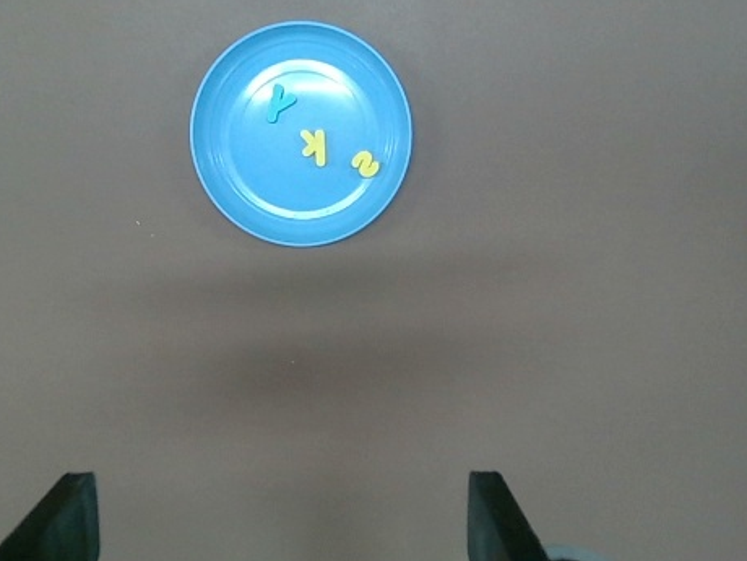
Question: Along the direction of approach, how far does the round mid-blue plate located at (299, 119) lie ahead of the tips? [m] Digits only.
Answer: 0.423

Question: How far is the round mid-blue plate located at (299, 119) displaced vertically from the end effector's aim, in the end effector frame? [m]
Answer: 0.142 up

